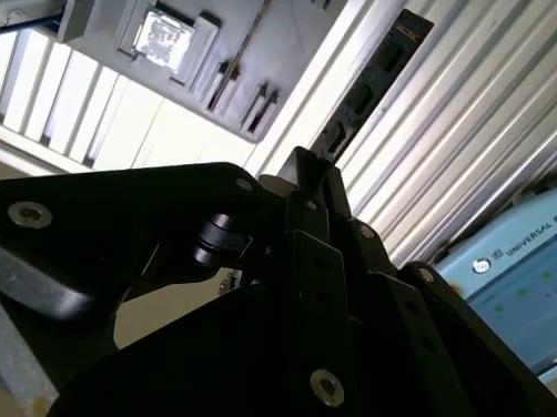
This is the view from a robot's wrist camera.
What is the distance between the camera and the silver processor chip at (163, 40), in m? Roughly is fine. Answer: It's roughly 0.32 m from the lens.
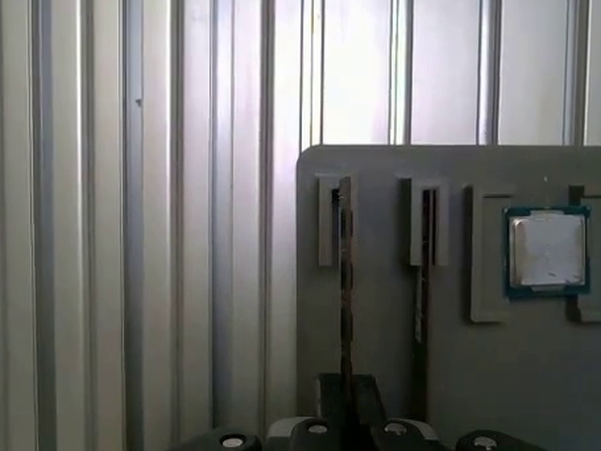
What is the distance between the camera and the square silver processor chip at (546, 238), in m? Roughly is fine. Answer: It's roughly 0.22 m from the lens.
